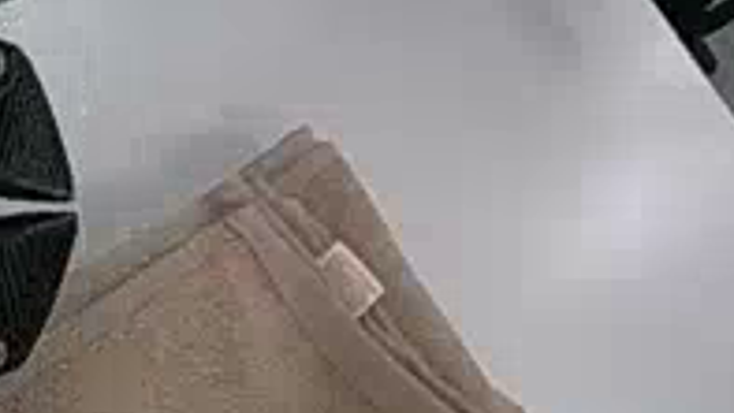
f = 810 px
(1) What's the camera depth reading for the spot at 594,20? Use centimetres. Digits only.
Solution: 69.8
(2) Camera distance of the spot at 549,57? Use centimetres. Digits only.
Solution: 61.2
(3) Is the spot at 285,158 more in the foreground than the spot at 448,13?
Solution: Yes
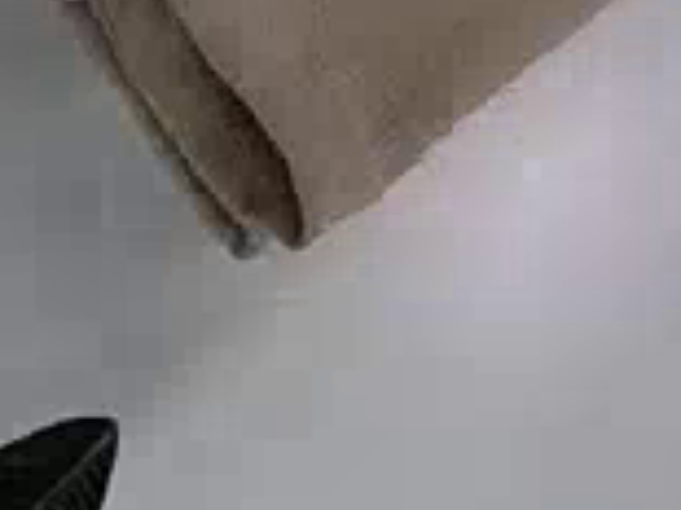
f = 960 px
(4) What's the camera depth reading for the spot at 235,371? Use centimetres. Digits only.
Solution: 32.5
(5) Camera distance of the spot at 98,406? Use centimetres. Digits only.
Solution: 29.8
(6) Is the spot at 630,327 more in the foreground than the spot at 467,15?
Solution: No
